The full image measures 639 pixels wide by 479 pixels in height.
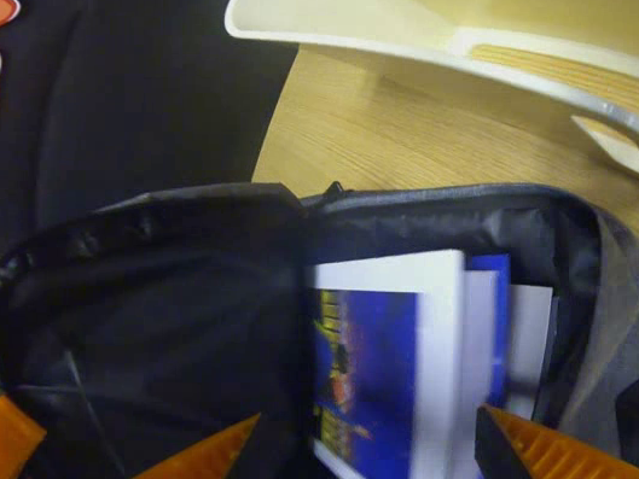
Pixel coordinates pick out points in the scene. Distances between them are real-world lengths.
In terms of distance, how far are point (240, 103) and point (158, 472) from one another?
0.549m

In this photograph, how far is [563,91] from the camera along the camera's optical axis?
0.082 meters

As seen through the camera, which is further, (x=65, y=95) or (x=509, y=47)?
(x=65, y=95)

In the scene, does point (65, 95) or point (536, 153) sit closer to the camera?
point (536, 153)

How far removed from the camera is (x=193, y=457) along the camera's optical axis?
0.327 ft

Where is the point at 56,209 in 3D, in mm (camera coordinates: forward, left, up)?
(420, 347, 52)

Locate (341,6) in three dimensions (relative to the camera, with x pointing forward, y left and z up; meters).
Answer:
(0.234, -0.010, 0.193)

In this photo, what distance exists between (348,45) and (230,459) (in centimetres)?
17.4

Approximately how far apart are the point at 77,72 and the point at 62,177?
15.3 centimetres

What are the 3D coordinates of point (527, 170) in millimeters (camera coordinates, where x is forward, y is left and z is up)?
(231, -139, 56)

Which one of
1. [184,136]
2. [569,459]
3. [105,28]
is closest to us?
[569,459]

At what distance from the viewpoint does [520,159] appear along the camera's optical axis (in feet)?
0.774

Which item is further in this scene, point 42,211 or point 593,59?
point 42,211

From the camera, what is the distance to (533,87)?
0.089 meters

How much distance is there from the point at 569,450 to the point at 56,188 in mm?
553

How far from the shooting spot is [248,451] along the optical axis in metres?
0.109

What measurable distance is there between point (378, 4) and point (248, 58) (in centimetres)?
32.4

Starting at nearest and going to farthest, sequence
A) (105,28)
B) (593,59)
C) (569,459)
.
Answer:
(569,459) → (593,59) → (105,28)

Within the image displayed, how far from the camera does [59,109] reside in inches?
14.84

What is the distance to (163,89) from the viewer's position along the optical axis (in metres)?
0.458

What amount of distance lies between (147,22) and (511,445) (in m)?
0.586

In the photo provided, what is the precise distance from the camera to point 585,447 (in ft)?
0.270

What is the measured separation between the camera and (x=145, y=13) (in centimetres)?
39.1
